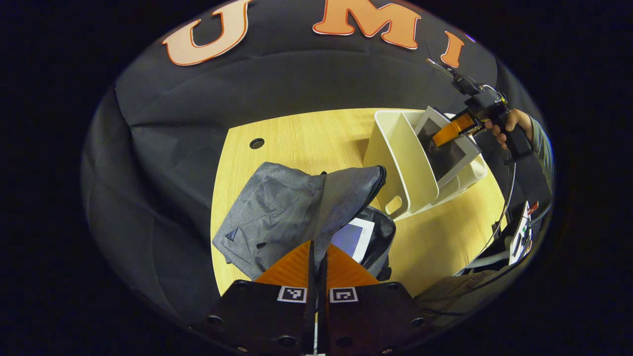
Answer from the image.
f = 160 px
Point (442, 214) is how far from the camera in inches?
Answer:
around 14.6 inches
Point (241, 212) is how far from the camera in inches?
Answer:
around 13.9 inches
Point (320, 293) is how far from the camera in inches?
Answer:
around 2.7 inches
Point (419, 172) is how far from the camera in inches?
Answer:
around 12.3 inches
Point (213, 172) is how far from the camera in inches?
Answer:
around 20.5 inches
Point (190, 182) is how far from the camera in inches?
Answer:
around 20.0 inches
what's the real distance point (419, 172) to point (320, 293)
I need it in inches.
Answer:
around 14.0 inches
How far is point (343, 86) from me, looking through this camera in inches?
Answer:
around 18.7 inches
